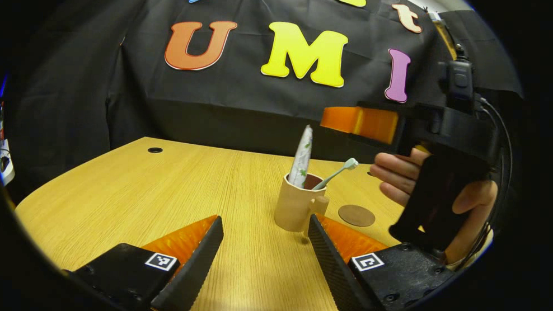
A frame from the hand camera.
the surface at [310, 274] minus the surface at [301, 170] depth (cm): -8.2
